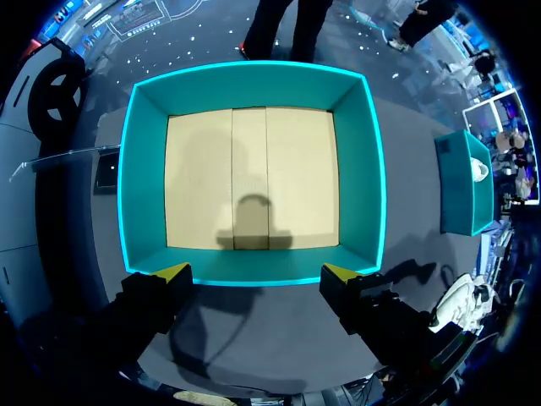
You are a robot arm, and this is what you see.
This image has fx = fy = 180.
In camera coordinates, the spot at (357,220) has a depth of 26.8 centimeters.
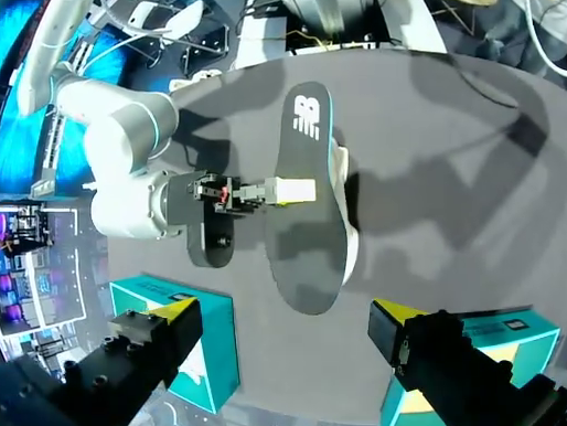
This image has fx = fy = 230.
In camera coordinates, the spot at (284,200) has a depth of 23.2 centimeters.
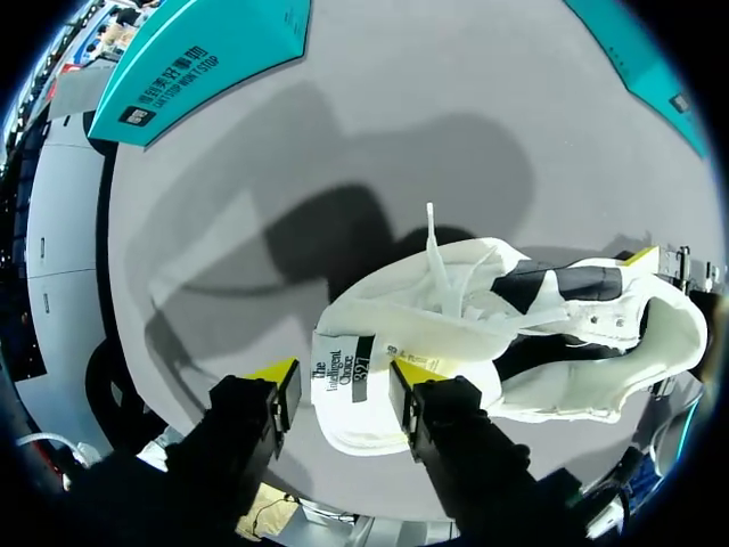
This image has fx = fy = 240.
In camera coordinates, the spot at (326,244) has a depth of 19.4 centimeters.
